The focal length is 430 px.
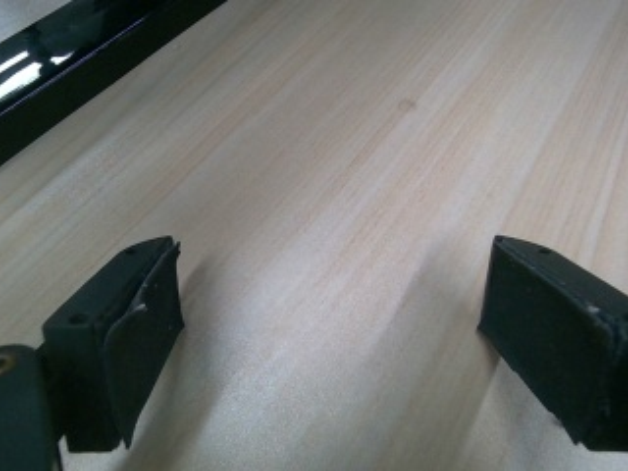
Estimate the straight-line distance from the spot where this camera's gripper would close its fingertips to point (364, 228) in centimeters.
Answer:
1.5

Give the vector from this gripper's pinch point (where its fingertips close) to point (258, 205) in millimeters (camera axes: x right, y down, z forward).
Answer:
(-19, -16, 6)

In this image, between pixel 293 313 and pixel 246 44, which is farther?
pixel 246 44

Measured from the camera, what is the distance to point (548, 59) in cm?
15.7

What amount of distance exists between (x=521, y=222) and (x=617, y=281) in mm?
27

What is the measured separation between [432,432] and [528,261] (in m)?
0.044

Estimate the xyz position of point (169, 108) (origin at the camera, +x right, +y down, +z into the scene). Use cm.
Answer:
(-4.7, -4.1, 13.6)

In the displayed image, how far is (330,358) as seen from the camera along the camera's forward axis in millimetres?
101

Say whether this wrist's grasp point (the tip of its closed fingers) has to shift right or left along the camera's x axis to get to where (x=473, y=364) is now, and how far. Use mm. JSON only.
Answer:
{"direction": "right", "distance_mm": 34}

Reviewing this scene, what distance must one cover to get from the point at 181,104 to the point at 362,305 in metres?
0.087

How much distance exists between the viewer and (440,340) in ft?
0.343

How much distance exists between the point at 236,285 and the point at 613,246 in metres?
0.102

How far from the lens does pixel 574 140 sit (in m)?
0.138

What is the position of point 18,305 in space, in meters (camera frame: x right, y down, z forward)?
(-0.074, 0.017, 0.102)

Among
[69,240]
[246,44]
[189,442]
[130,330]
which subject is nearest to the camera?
[130,330]

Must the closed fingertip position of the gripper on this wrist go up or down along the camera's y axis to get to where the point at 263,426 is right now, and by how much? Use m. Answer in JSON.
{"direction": "down", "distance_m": 0.034}

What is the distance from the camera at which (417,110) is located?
141 millimetres

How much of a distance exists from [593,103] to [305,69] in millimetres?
98

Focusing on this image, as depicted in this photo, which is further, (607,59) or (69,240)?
(607,59)

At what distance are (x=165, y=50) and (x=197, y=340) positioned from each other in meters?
0.107

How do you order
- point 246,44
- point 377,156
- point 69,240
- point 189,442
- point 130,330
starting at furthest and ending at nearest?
1. point 246,44
2. point 377,156
3. point 69,240
4. point 189,442
5. point 130,330

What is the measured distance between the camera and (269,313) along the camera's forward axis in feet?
0.345

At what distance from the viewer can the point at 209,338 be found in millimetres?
101

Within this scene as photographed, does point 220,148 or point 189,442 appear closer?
point 189,442

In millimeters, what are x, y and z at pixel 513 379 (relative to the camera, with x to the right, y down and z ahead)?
(46, 33, 101)

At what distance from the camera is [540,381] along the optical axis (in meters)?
0.077

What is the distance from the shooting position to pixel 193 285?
107 mm
